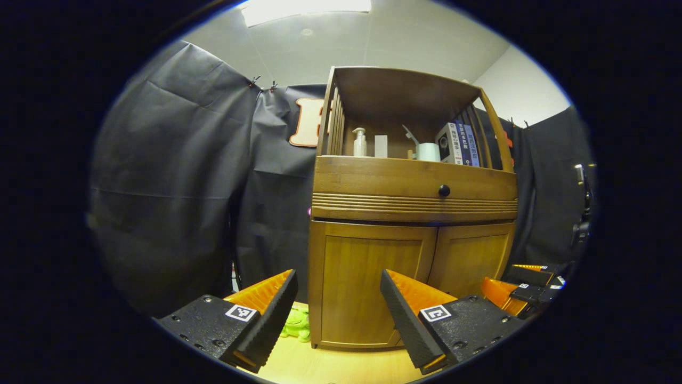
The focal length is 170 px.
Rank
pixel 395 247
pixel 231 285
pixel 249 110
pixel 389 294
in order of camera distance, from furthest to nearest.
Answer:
pixel 249 110, pixel 231 285, pixel 395 247, pixel 389 294

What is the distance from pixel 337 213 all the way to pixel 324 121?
28.1 centimetres

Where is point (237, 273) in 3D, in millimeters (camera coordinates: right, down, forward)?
(-438, 389, 556)

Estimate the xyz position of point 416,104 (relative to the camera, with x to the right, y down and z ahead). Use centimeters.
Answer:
(34.1, -45.5, 61.6)

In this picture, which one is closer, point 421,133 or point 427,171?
point 427,171

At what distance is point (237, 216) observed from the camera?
1.983 ft

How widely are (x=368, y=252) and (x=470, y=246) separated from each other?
0.257 m

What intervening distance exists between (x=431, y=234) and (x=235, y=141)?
0.808m

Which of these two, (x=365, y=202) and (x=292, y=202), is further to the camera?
(x=292, y=202)

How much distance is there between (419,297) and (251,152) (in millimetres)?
844

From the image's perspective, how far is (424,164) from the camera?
0.334 metres

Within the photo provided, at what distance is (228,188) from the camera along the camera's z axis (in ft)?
1.802

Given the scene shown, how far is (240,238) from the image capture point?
0.591 m

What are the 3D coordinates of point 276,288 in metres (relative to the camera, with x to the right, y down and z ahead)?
(-0.048, 0.081, 0.103)

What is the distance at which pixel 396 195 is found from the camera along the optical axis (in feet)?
1.087

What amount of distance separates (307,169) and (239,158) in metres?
0.318

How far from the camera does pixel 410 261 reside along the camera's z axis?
0.314 meters

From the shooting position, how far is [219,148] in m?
0.527

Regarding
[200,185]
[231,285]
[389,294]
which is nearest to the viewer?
[389,294]

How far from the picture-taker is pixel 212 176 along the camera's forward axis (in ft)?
1.612

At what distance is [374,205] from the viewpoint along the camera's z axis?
33.3cm

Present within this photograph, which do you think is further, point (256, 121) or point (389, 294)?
point (256, 121)

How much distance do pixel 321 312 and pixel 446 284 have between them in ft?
1.044
